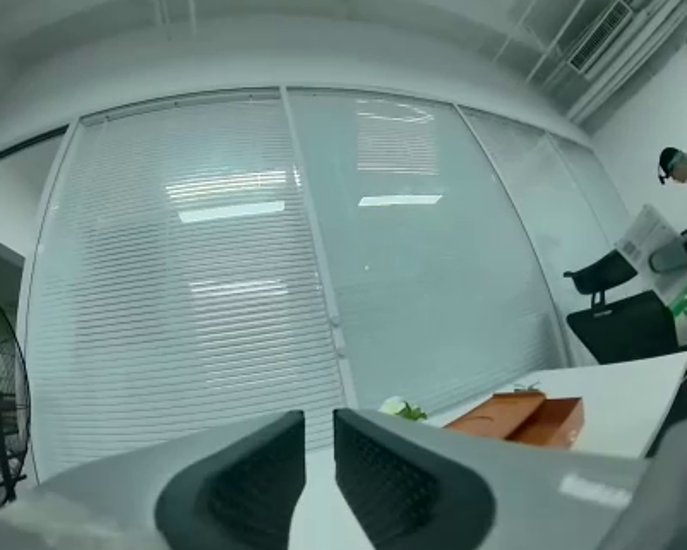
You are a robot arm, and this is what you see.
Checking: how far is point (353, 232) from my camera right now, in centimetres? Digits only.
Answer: 92.2
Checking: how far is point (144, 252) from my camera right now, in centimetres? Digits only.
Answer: 70.7
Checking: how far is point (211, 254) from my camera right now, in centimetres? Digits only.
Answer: 76.7
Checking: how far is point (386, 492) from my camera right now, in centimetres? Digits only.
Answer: 7.1
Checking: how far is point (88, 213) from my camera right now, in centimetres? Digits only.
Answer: 68.5
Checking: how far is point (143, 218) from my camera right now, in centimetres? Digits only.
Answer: 74.1
